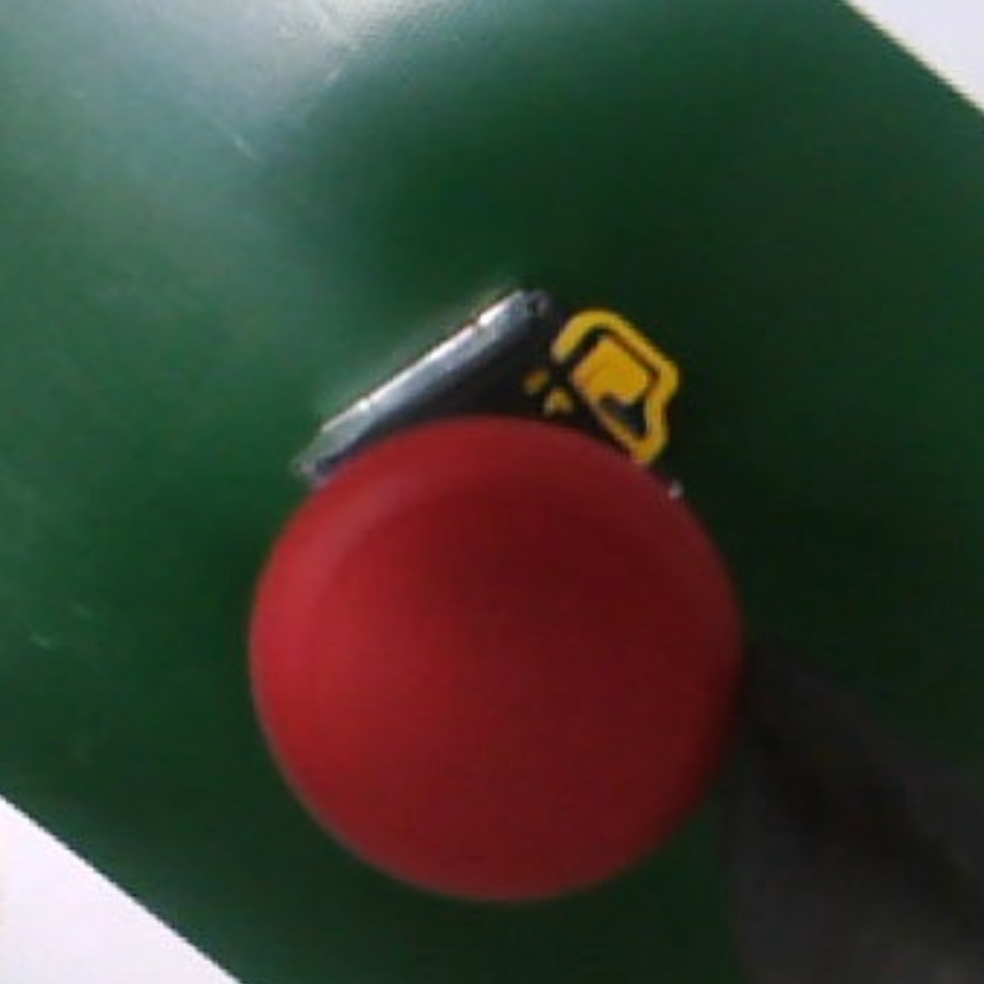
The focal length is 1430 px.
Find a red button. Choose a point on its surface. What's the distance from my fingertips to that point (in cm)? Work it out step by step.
Where the fingertips would meet: pixel (373, 773), depth ≈ 11.7 cm
Red button: pixel (499, 624), depth ≈ 11.1 cm
Forward = object depth - fingertip depth = 11.1 - 11.7 = -0.6 cm
Right of the fingertips ≈ 1.0 cm
Down from the fingertips ≈ -1.3 cm
Distance = √(forward² + right² + down²) = √((-0.6)² + 1.0² + (-1.3)²) = 1.7 cm
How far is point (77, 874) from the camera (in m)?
0.277
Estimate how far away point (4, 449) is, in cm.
18.6
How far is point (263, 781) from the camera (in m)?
0.192
